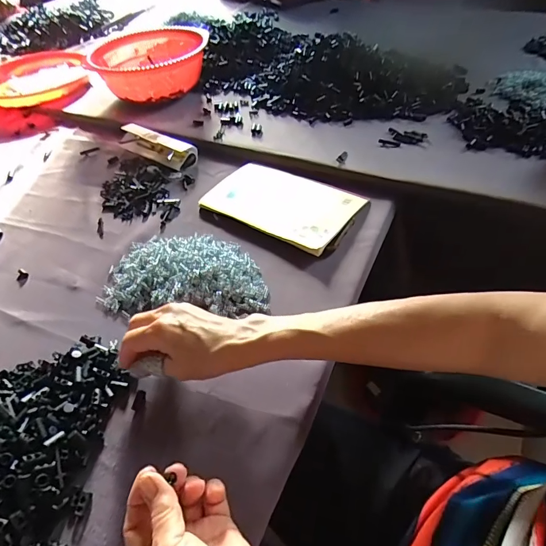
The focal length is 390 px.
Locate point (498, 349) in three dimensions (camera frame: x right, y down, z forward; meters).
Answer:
(0.179, 0.060, 0.310)

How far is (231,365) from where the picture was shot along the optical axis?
1.145ft

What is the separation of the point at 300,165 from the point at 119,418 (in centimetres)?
44.9

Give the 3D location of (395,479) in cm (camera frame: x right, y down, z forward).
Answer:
(11.9, 20.1, 38.3)

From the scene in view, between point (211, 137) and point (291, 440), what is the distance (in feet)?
1.797

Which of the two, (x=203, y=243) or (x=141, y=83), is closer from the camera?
(x=203, y=243)

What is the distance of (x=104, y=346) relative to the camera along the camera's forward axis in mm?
428

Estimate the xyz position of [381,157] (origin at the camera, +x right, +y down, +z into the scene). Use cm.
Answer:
(17.3, -18.4, 62.3)

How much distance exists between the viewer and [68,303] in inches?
18.82

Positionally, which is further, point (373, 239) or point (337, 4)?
point (337, 4)

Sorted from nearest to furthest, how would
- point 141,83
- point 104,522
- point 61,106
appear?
1. point 104,522
2. point 141,83
3. point 61,106

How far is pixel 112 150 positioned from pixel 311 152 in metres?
0.373

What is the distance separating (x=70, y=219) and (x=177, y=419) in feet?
1.243

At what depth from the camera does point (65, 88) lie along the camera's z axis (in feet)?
2.903

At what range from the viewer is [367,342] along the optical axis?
339 millimetres

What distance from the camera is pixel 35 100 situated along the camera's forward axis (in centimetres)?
85.5

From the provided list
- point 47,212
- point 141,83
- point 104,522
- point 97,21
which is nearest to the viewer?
point 104,522

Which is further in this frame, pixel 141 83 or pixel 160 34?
pixel 160 34

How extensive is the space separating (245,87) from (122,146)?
0.299 m

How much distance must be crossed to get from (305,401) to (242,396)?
0.199 feet

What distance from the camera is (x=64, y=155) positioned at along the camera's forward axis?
2.406ft

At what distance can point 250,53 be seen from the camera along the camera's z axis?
2.962 ft

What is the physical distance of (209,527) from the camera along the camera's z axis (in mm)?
292
